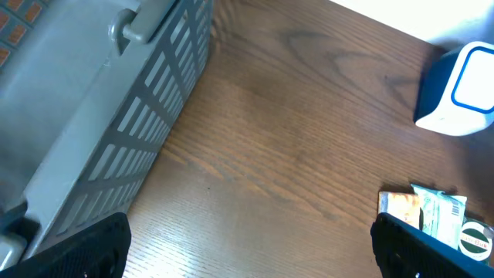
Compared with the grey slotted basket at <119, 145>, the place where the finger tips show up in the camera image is lower.
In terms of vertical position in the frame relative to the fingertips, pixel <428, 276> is further down.
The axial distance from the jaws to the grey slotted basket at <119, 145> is 8.5 cm.
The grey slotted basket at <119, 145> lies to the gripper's left.
